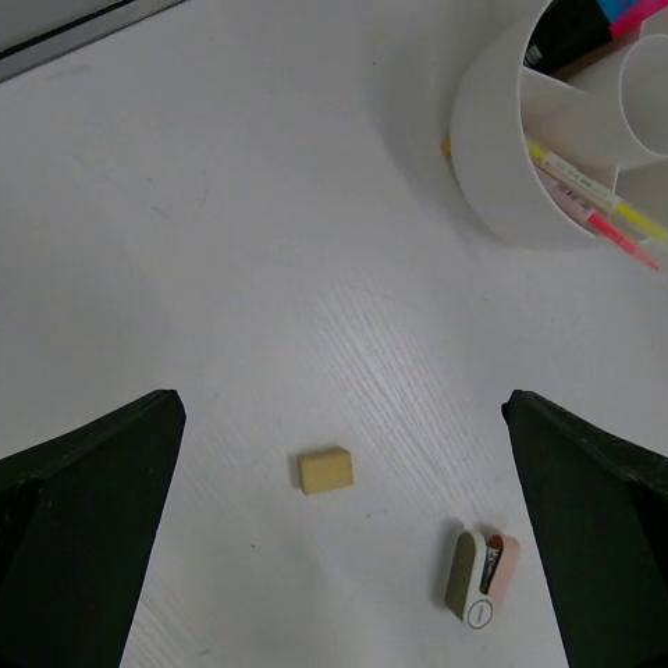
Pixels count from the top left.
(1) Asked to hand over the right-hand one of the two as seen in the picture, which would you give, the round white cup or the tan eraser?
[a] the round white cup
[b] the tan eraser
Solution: a
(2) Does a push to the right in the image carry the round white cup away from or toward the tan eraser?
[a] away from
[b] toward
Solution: a
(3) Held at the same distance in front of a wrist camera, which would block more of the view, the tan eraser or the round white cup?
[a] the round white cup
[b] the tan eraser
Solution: a
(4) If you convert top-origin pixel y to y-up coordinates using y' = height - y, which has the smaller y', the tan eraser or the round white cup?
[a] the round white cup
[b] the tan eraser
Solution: b
